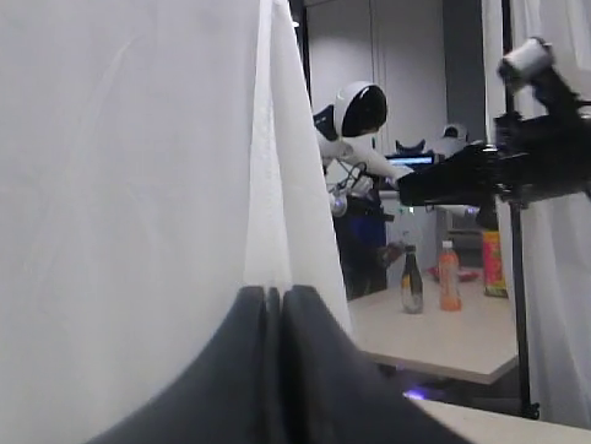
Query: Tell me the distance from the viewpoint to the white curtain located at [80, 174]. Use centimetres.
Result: 87.3
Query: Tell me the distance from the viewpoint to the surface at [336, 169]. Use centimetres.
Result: 251.8
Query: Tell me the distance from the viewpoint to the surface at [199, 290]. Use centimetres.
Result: 104.8
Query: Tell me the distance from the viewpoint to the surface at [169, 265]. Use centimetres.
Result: 99.8
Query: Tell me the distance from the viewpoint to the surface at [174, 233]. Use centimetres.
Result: 101.2
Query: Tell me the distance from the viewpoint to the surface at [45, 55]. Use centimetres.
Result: 84.5
